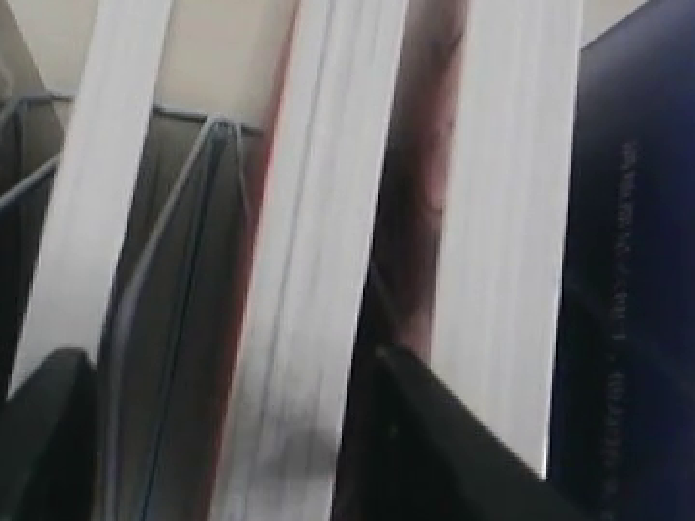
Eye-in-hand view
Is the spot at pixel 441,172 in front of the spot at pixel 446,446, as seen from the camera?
No.

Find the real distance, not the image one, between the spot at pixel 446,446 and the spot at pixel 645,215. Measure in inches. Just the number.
3.2

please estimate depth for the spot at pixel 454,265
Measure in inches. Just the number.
5.4

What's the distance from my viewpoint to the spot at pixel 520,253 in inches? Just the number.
5.4

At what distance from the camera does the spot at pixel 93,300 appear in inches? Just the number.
5.1

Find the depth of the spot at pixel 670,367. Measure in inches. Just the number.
5.9

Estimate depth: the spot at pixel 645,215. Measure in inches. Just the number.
6.5

